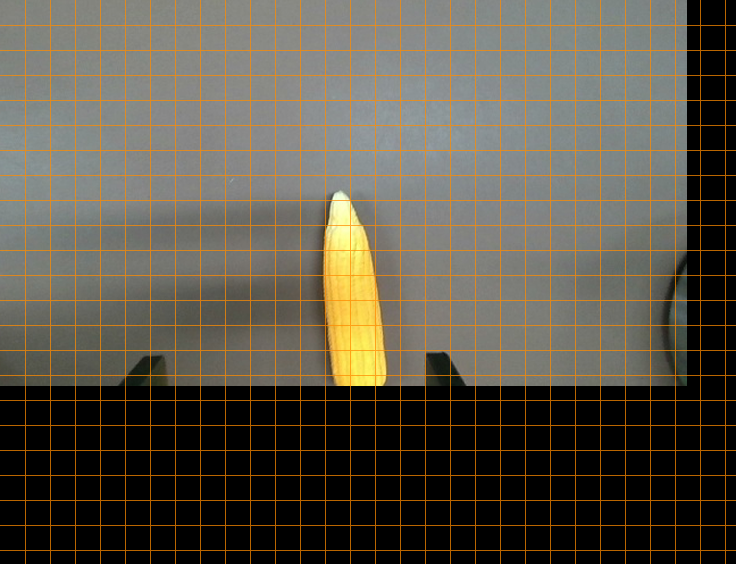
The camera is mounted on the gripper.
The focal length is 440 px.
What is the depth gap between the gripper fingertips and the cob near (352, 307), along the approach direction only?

The cob near (352, 307) is 7.8 inches ahead.

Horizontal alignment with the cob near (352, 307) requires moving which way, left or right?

Right, judging by the image.

